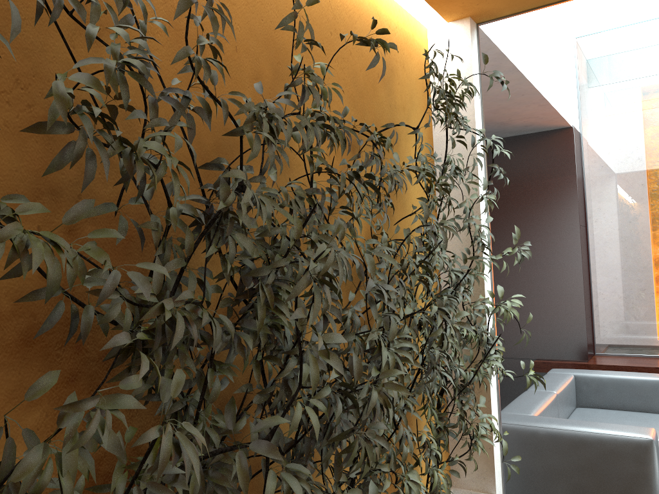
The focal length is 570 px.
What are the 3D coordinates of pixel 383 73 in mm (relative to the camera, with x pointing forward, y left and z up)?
(1966, -187, 600)

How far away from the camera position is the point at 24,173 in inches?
48.6

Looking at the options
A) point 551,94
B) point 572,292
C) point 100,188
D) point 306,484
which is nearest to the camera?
point 306,484

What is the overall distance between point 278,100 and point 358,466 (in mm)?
906

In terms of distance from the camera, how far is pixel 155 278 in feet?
3.59

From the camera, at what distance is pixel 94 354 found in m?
1.35

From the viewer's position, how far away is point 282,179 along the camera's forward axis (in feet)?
6.63

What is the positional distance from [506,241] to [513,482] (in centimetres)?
323

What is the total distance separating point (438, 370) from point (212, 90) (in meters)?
1.18

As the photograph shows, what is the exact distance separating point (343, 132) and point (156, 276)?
3.20ft

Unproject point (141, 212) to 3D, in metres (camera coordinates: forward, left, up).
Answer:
(1.49, 0.49, 0.09)

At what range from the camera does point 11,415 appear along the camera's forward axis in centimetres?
118

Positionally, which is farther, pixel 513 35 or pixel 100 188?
pixel 513 35

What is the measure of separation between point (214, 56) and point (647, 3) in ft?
16.9

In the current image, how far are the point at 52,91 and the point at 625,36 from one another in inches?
257

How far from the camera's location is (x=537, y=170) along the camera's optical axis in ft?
19.8

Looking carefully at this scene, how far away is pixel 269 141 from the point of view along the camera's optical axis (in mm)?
1382

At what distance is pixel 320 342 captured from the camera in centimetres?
116

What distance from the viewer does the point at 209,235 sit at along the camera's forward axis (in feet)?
4.64

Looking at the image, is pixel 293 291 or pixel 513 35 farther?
pixel 513 35

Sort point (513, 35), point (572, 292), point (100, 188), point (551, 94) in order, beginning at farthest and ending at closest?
point (572, 292) > point (551, 94) > point (513, 35) > point (100, 188)

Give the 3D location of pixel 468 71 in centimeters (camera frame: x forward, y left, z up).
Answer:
(315, -77, 97)
